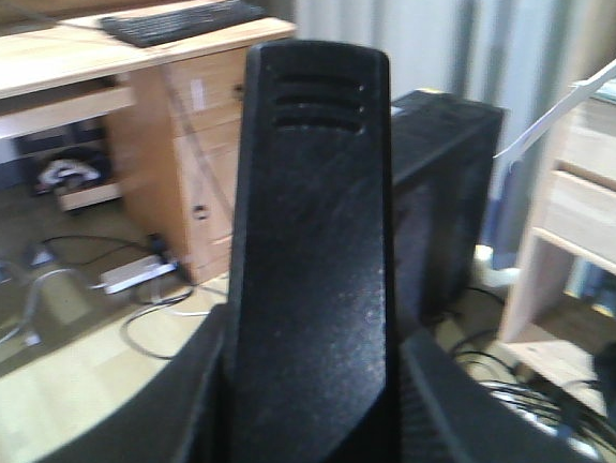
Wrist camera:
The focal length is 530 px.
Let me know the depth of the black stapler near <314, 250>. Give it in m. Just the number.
0.105
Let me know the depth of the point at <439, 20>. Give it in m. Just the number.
1.525
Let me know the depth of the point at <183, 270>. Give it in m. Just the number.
1.710
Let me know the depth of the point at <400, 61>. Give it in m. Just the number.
1.694
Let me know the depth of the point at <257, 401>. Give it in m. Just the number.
0.093
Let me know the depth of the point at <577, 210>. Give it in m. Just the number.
1.053
